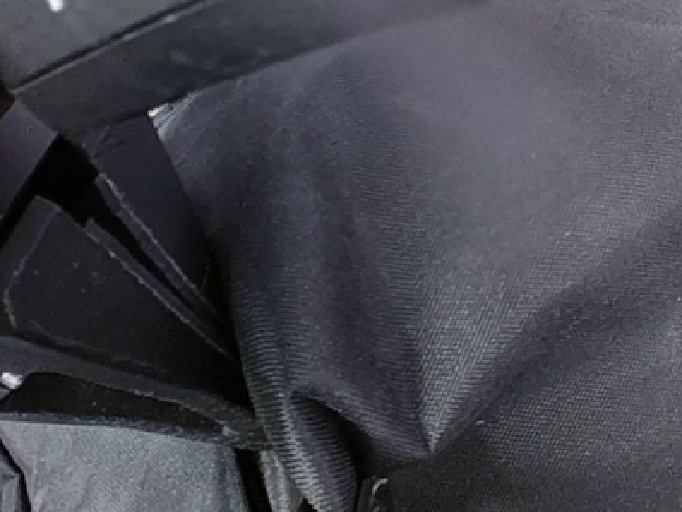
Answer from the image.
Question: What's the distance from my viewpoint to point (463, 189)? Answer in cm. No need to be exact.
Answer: 11

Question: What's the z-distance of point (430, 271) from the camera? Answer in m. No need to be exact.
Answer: 0.10

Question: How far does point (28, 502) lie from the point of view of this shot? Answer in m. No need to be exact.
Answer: 0.19

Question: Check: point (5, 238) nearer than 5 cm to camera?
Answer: no

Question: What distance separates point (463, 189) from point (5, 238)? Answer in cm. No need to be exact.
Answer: 8

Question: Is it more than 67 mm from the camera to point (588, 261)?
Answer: yes

